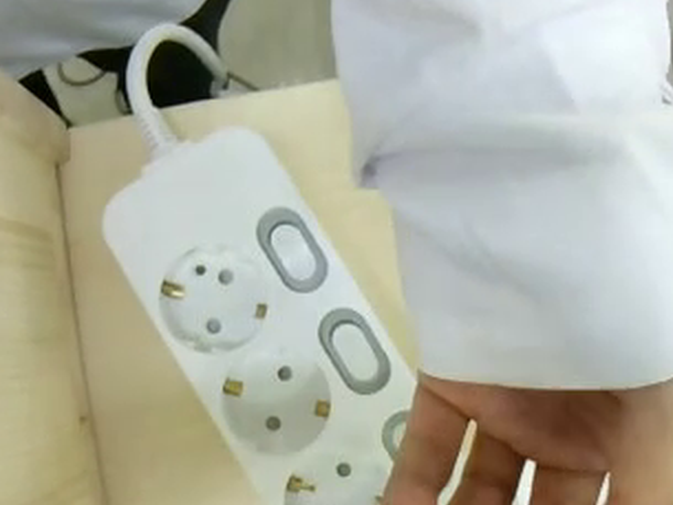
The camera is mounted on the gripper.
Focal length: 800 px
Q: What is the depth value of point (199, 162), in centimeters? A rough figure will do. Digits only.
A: 29
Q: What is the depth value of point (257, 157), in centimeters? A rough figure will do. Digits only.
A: 29
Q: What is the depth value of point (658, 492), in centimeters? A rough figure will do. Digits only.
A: 18
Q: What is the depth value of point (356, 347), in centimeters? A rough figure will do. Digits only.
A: 28
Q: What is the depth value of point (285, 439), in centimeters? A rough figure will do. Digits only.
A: 28
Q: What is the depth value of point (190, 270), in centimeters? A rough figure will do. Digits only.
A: 28
